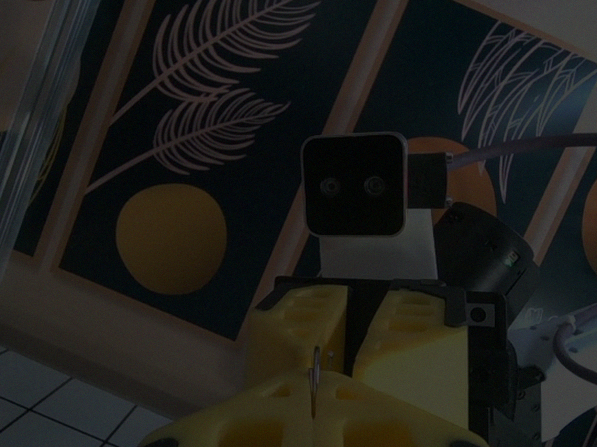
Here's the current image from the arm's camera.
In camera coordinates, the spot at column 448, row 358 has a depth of 109 millimeters.
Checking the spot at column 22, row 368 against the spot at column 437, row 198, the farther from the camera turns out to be the spot at column 22, row 368.
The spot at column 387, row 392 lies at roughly 97 millimeters from the camera.
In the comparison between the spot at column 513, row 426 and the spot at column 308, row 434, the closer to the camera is the spot at column 308, row 434.
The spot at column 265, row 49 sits 661 millimeters from the camera.
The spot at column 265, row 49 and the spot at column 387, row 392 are 642 millimeters apart.
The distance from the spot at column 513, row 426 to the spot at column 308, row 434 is 225 millimeters.
